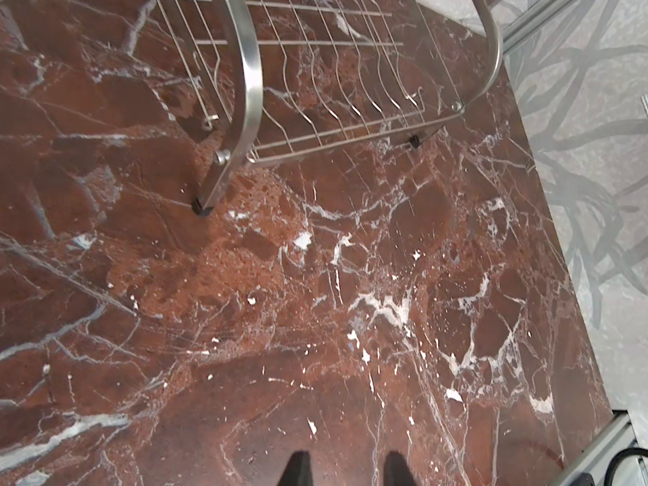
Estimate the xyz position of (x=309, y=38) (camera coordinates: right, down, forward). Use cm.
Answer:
(-1.5, -22.4, 45.7)

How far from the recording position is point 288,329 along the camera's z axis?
33.6 cm

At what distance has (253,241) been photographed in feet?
1.123

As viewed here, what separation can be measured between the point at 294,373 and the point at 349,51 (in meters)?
0.378

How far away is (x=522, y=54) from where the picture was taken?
0.783 metres

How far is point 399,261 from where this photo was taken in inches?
17.14

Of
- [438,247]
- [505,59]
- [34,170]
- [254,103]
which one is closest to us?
[254,103]

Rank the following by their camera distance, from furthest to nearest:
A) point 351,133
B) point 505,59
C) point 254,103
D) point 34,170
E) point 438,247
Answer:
point 505,59 > point 438,247 > point 351,133 > point 34,170 > point 254,103

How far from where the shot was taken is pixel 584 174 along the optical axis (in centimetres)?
69.3

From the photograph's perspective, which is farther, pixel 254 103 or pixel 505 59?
pixel 505 59

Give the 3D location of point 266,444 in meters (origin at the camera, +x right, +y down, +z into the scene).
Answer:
(-0.044, 0.149, 0.297)

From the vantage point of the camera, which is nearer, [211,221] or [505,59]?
[211,221]

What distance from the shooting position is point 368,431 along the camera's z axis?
347 mm

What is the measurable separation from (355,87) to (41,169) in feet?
1.105

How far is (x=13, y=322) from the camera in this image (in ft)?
0.794

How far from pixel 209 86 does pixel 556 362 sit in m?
0.597

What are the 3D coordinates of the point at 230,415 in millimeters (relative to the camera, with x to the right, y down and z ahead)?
(-70, 123, 289)

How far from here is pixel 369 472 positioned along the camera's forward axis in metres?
0.336

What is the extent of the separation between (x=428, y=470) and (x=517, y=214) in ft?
1.396

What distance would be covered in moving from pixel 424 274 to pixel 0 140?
393mm

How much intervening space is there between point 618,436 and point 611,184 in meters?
0.418

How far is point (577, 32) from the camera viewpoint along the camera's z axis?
697mm

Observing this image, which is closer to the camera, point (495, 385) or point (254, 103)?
point (254, 103)
